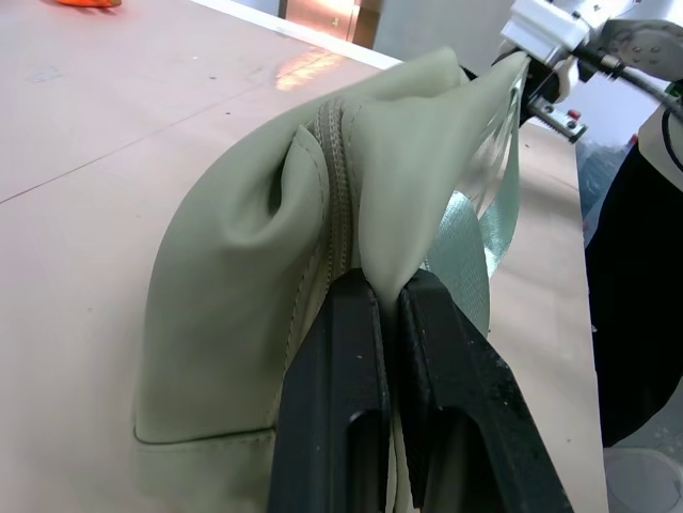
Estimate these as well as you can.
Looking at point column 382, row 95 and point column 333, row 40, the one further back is point column 333, row 40.
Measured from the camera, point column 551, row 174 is 51.6 cm away.
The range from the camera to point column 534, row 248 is 36.6 cm.
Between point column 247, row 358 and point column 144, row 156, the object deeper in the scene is point column 144, row 156.
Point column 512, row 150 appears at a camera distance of 17.7 cm.
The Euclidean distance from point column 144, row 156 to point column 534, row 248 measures 33.3 cm.
